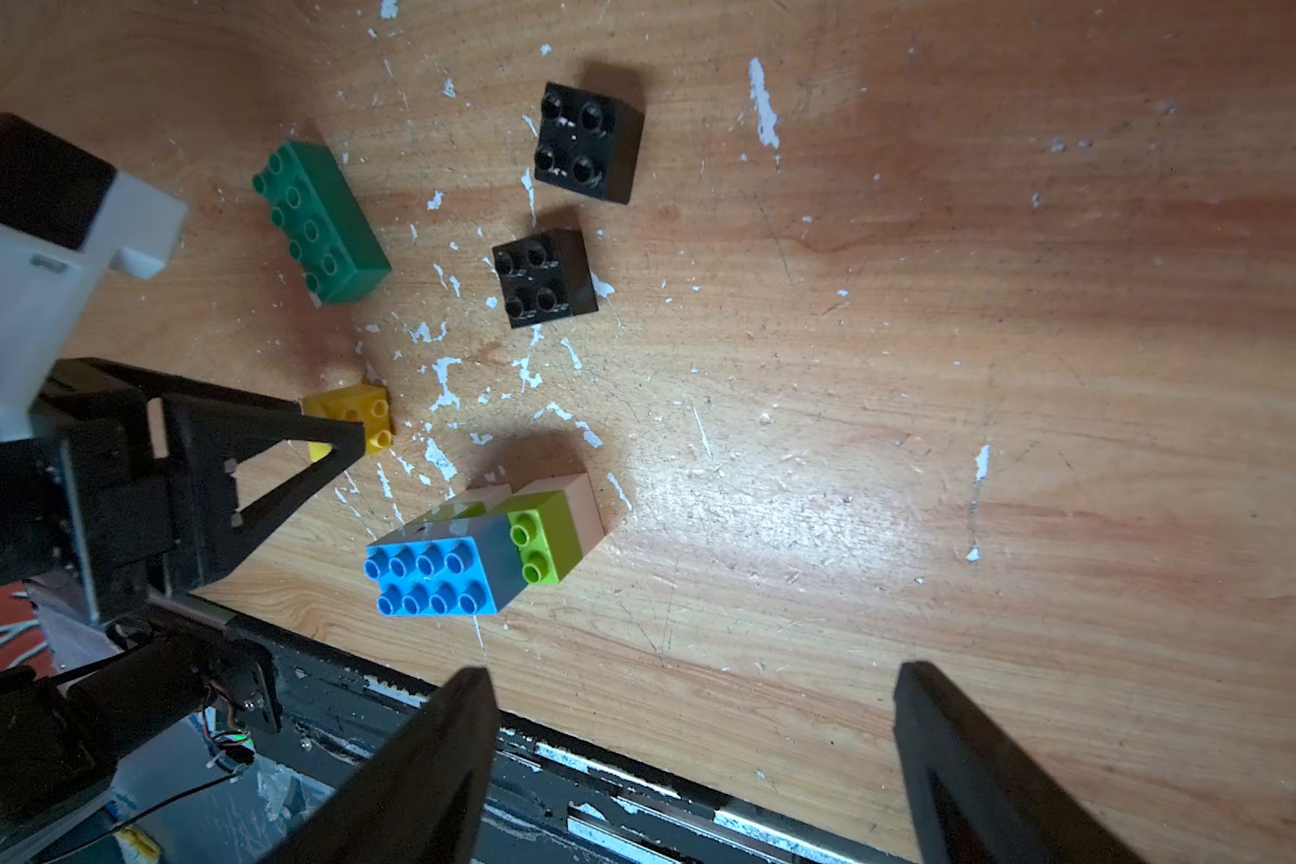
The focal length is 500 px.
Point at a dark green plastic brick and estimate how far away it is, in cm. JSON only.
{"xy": [315, 211], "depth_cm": 23.5}
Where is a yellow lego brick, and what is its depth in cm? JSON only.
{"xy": [349, 404], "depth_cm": 25.8}
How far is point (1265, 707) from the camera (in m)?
0.17
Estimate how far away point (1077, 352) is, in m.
0.16
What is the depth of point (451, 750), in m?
0.08
